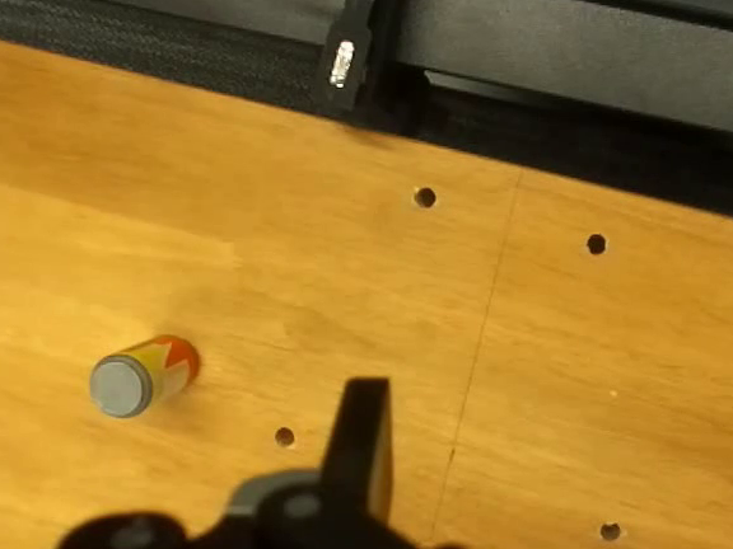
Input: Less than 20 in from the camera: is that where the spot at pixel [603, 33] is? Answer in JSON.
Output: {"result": true}
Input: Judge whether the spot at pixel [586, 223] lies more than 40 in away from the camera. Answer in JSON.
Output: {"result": false}
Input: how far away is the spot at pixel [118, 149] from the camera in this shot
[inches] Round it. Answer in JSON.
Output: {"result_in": 18}
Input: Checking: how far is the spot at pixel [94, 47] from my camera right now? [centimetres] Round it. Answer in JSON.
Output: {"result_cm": 134}
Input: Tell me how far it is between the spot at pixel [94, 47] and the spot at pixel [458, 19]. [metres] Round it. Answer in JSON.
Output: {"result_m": 1.01}
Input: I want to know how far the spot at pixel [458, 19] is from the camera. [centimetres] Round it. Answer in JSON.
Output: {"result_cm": 43}
